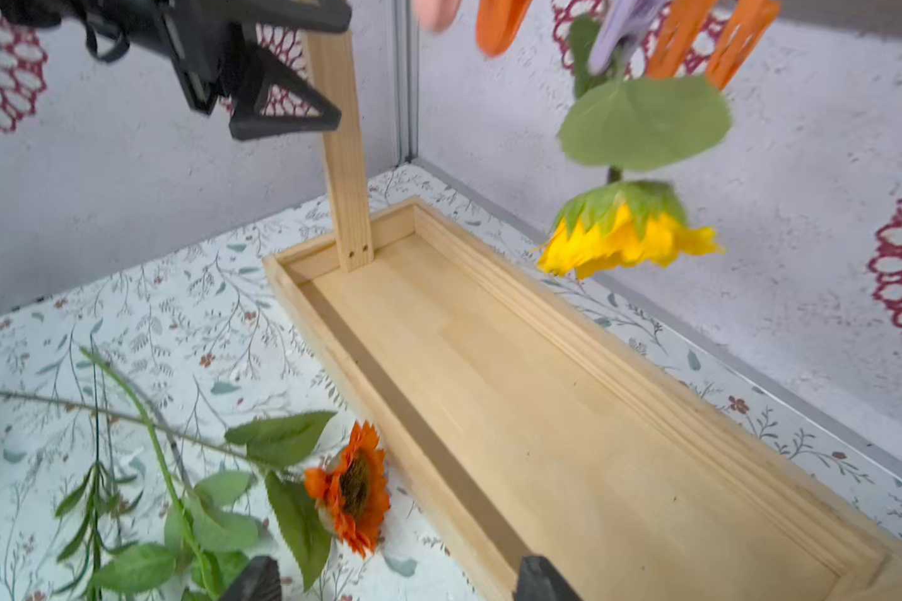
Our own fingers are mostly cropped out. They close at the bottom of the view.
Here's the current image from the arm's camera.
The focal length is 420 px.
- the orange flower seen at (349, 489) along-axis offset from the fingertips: 7 inches
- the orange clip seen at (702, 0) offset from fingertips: 6 inches to the right / 5 inches up / 8 inches forward
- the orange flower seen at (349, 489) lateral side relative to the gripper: left
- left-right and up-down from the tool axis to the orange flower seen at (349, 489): 2 inches to the left / 6 inches down
